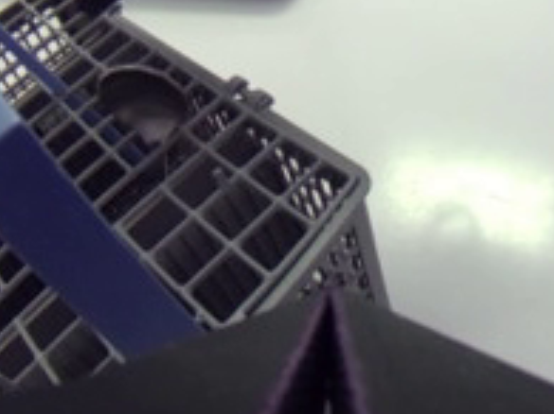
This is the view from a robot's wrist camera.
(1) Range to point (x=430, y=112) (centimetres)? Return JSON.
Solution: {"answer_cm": 34.4}
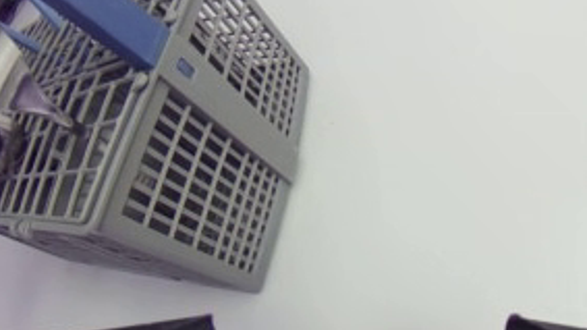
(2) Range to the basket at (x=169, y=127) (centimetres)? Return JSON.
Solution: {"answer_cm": 19.0}
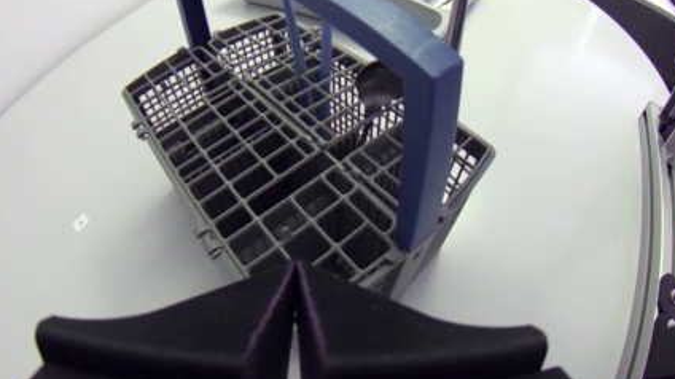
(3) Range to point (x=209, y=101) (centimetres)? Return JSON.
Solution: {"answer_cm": 21.6}
